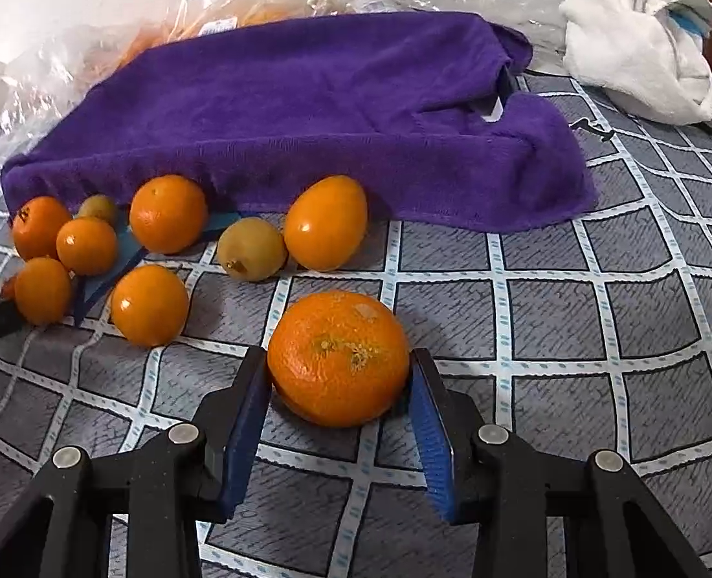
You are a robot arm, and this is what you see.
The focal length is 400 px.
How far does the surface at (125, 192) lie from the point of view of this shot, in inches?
~7.4 in

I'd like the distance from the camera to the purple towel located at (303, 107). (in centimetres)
~24.0 cm

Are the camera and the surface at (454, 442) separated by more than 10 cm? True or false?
False

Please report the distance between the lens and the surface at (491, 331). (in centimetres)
~13.5 cm

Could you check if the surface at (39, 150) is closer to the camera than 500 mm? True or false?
True

